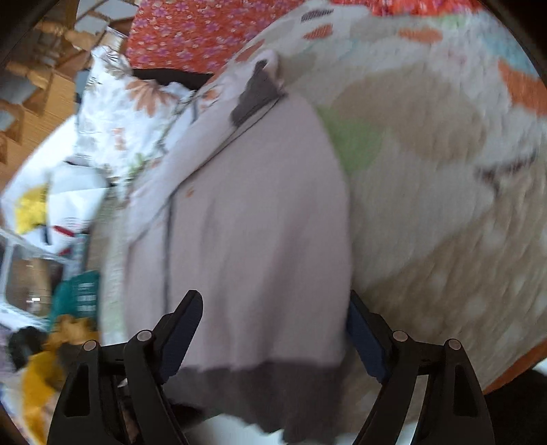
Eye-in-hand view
Prompt: how far away is the spot at pixel (379, 189) from the camera in this shot
Use centimeters. A rough figure will do. Answer in a sentence.
Response: In this image, the depth of the spot at pixel (379, 189) is roughly 11 cm.

Prompt: Could you figure out which of the spot at pixel (242, 96) and the white floral cloth at (119, 113) is farther away? Answer in a sentence.
Response: Out of the spot at pixel (242, 96) and the white floral cloth at (119, 113), the one further from the camera is the white floral cloth at (119, 113).

Prompt: What is the Euclidean distance between the spot at pixel (242, 96) and the white floral cloth at (119, 113), in centimeters? A rough figure will do. Answer in a sentence.
Response: In the real scene, the spot at pixel (242, 96) and the white floral cloth at (119, 113) are separated by 46 cm, point to point.

Prompt: how far away is the spot at pixel (319, 262) from the camera in this shot
Use centimeters. A rough figure will do. Answer in a sentence.
Response: The spot at pixel (319, 262) is at a depth of 12 cm.

